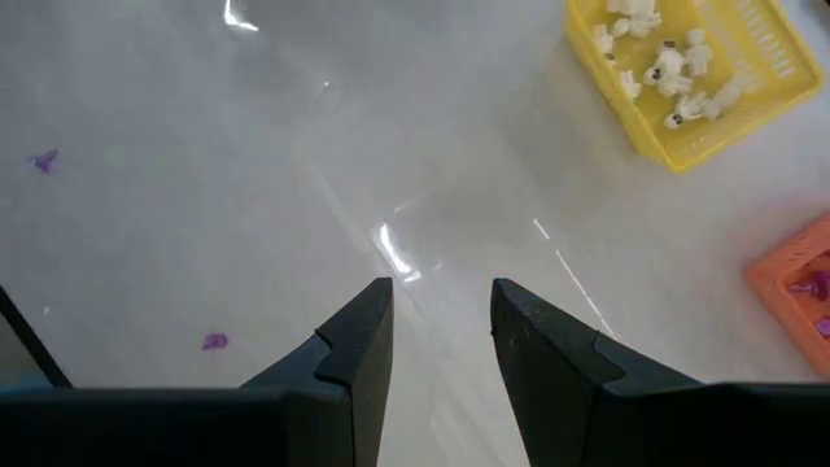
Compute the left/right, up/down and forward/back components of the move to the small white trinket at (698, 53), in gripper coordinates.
20.7 cm to the right, 7.2 cm up and 25.3 cm forward

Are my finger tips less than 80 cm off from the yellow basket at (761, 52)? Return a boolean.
True

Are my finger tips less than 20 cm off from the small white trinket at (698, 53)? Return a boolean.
False

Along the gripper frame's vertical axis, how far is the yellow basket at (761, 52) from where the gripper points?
7.1 cm up

